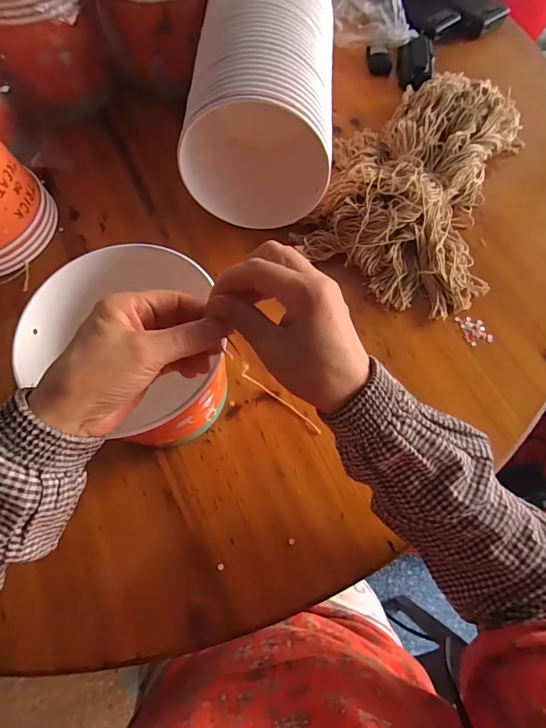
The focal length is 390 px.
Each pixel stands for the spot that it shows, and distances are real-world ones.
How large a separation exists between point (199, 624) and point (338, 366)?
0.907 ft

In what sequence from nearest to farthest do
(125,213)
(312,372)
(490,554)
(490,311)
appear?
(312,372), (490,554), (490,311), (125,213)

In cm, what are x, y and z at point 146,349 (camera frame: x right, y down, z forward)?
(-7.3, -0.9, 22.9)

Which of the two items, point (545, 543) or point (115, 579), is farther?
point (115, 579)

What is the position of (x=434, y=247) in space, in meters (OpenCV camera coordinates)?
(0.188, -0.136, 0.459)

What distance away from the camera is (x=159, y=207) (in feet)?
1.73

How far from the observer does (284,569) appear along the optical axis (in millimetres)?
363

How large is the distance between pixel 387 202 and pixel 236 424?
31.7 cm

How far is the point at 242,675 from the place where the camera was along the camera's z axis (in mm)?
348

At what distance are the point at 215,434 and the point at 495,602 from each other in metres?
0.27

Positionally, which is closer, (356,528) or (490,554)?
(490,554)

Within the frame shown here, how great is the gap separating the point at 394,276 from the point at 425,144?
0.18 m

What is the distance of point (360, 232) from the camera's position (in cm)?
46.7

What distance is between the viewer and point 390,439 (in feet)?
0.81

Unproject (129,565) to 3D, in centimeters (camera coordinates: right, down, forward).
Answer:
(-13.3, 18.8, 36.8)

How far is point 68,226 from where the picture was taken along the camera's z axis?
518mm

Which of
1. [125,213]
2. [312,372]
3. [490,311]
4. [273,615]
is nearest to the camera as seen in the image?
[312,372]

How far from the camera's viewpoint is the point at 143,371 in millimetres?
230

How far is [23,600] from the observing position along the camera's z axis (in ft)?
1.16

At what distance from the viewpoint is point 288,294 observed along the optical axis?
232 mm

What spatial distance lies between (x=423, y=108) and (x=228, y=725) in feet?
2.19

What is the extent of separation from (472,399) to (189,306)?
32.2cm

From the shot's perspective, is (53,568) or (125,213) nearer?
(53,568)
